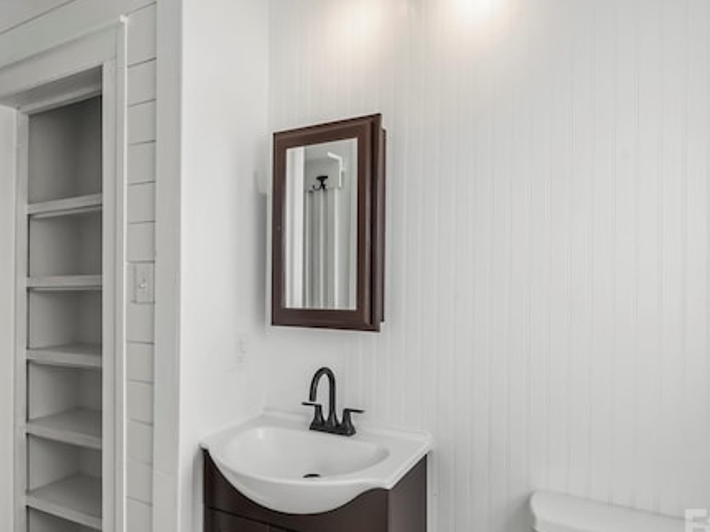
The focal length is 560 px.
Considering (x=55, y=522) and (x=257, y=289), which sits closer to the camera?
(x=257, y=289)

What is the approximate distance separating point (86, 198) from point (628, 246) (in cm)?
195

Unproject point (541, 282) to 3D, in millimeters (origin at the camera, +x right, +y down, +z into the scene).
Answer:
(558, 49, 1709)

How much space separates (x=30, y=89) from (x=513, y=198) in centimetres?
187

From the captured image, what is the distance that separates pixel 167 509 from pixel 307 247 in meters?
0.96

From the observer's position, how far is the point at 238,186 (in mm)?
1997

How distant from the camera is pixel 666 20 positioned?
5.15 ft

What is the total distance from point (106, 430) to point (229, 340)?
53 centimetres

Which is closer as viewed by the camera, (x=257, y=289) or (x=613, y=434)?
(x=613, y=434)

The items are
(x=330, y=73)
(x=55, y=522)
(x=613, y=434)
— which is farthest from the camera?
(x=55, y=522)

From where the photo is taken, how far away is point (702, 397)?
1.54 m

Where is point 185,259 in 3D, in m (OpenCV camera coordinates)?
(-0.54, -0.02, 1.75)

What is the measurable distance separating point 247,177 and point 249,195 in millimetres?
67

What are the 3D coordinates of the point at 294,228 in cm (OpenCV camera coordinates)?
(-22, -13, 193)

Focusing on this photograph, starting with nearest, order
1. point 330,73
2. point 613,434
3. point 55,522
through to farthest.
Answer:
point 613,434 < point 330,73 < point 55,522

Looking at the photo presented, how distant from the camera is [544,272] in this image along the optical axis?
1705 mm

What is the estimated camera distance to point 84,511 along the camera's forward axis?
2.20 metres

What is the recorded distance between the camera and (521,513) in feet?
5.69

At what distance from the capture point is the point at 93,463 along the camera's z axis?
2608mm

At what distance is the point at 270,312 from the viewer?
1961mm

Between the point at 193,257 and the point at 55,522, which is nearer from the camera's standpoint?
the point at 193,257

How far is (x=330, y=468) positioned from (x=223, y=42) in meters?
1.50

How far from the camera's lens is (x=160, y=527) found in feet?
5.88
